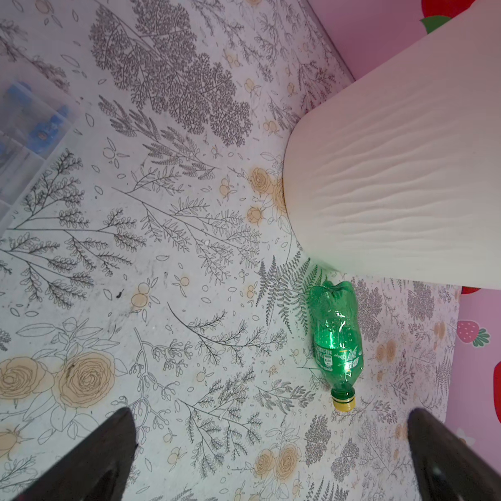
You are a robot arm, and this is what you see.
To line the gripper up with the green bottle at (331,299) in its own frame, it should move 0.074 m right and 0.104 m down.
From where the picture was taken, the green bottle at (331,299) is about 0.344 m away.
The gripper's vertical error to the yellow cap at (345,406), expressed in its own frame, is 0.239 m down.
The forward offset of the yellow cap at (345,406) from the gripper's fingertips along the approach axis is 0.192 m.
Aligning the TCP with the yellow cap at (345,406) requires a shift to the right.
